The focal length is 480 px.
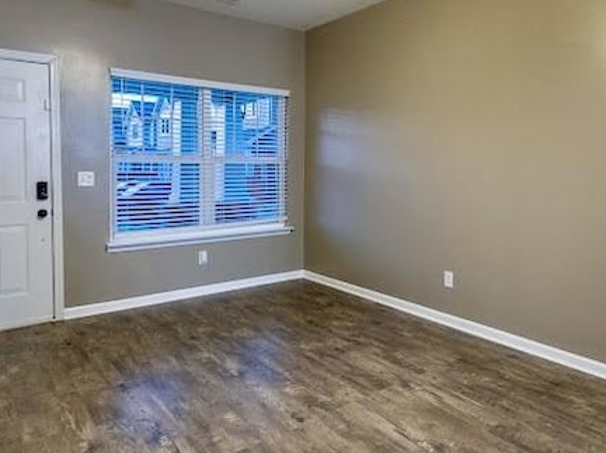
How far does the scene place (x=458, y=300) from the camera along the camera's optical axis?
3.79m

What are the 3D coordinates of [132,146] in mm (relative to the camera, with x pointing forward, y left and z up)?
(4210, 1510, 716)

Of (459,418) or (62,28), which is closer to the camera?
(459,418)

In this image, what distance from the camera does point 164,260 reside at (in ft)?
14.6

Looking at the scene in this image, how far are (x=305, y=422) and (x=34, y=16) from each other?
3.51 metres

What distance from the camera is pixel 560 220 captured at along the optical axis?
309cm

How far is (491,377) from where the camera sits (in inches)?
116

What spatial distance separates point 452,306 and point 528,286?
0.68 metres

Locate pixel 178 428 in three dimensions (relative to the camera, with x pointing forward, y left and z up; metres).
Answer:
(2.40, 0.60, -0.97)

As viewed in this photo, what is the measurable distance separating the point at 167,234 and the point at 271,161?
1343 millimetres

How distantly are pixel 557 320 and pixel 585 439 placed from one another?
39.6 inches

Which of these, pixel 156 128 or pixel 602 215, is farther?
pixel 156 128

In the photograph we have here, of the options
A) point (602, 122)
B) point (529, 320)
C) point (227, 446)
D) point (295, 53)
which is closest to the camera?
point (227, 446)

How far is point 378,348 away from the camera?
342cm

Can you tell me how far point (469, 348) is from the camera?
3414 millimetres

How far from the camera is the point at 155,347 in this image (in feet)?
11.3

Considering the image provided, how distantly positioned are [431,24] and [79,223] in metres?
3.32

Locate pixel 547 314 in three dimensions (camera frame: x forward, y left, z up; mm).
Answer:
(3218, -1629, -581)

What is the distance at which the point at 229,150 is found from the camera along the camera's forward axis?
4.77 meters

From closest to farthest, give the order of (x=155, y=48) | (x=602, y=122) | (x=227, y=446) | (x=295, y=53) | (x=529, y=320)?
1. (x=227, y=446)
2. (x=602, y=122)
3. (x=529, y=320)
4. (x=155, y=48)
5. (x=295, y=53)

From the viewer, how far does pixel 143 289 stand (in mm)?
4376

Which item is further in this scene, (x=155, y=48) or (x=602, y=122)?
(x=155, y=48)

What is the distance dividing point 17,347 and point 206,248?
1.77m
